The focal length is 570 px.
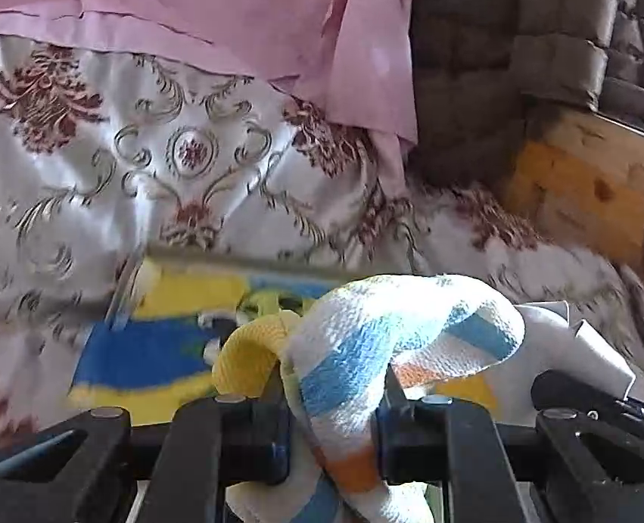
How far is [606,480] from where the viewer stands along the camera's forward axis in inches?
2.76

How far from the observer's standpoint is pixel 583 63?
0.651 metres

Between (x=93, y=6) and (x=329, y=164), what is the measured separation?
0.417 metres

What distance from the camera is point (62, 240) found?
1.696ft

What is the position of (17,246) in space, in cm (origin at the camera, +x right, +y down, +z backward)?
(-29.2, -1.2, -48.7)

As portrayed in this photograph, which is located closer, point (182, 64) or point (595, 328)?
point (595, 328)

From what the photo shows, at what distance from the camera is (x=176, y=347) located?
47.9cm

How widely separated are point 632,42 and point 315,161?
560 millimetres

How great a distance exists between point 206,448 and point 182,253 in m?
0.496

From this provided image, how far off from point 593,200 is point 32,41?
0.770 metres

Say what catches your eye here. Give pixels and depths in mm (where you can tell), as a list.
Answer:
- bunched striped towel (389, 340)
- floral bedcover (25, 172): 530 mm

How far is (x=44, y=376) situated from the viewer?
40.4cm

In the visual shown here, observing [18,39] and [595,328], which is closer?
[595,328]

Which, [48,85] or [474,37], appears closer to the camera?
[48,85]

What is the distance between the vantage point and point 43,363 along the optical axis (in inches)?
16.30

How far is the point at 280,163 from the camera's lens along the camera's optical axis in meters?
0.677

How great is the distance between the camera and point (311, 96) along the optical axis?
849mm

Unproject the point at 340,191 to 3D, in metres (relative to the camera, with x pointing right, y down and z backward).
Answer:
(0.024, -0.088, -0.711)
